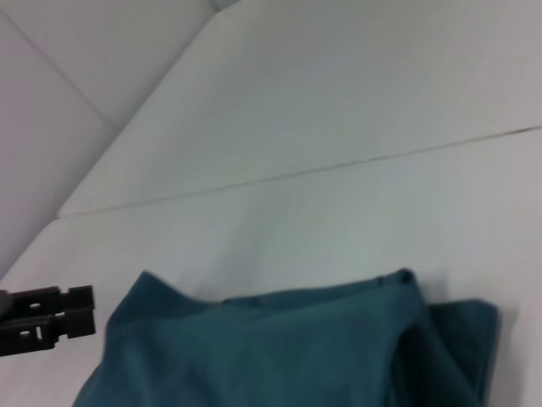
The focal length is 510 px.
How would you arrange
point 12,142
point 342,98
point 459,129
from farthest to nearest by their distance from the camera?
point 12,142 → point 342,98 → point 459,129

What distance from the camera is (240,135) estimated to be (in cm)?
61.9

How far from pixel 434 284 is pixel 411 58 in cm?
28.3

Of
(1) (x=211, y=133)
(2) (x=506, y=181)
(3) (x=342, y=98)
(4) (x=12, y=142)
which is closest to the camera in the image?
(2) (x=506, y=181)

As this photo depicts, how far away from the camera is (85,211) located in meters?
0.75

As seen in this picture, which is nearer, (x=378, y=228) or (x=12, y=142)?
(x=378, y=228)

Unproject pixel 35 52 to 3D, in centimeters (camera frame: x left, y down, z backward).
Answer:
(39.2, -24.9, -84.5)

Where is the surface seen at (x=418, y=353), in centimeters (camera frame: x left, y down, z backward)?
(-6.9, 7.1, -24.8)

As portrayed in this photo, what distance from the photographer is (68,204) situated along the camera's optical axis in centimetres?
81.7

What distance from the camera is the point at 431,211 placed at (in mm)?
346

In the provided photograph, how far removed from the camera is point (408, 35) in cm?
54.8

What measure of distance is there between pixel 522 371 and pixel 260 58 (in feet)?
2.05

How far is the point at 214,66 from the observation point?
0.88 m

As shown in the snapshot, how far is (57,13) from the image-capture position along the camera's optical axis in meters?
0.87

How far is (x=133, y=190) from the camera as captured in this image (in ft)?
2.28

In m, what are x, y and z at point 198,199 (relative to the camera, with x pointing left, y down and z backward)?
(0.084, -0.007, -0.561)

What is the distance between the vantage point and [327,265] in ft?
1.21

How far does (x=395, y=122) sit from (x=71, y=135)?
63.8cm

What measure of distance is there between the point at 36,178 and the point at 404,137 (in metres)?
0.65

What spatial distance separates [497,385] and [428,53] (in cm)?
34.5

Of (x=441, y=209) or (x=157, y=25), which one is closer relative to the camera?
(x=441, y=209)

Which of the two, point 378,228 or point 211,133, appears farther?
point 211,133

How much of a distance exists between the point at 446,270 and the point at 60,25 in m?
0.81
